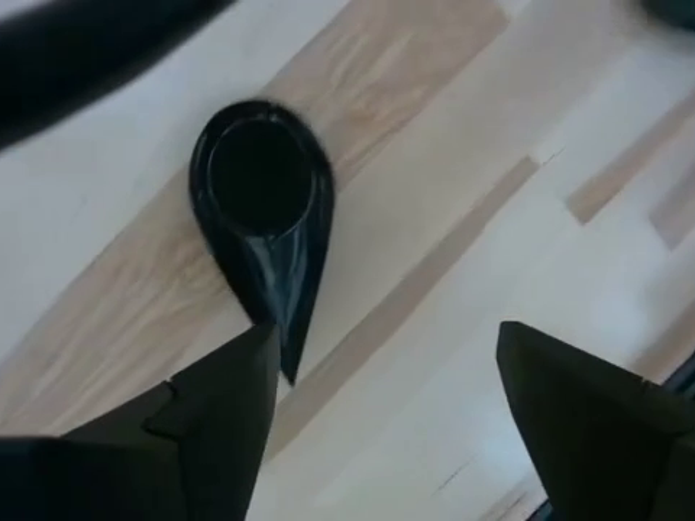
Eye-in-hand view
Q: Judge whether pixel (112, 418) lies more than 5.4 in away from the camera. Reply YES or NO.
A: NO
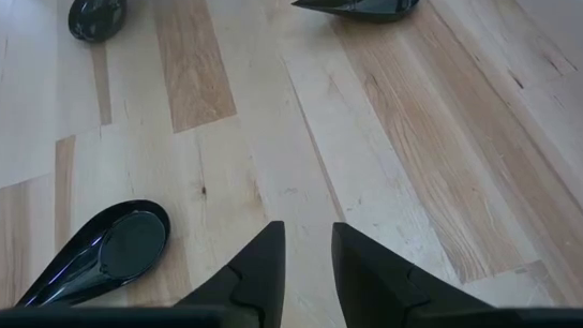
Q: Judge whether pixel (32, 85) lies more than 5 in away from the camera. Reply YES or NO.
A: YES
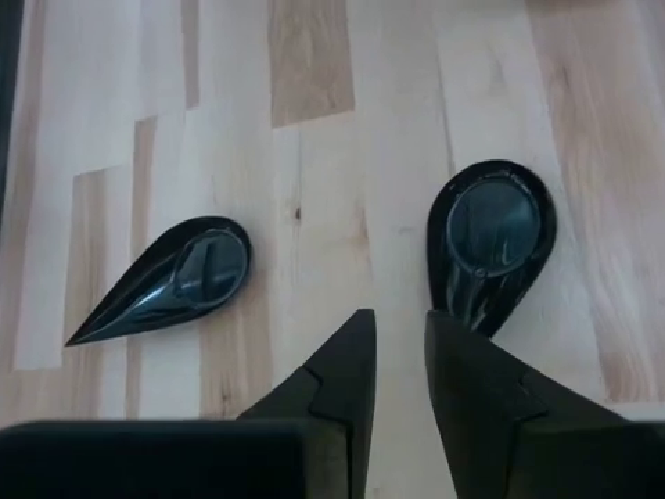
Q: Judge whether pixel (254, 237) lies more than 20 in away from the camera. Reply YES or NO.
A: NO
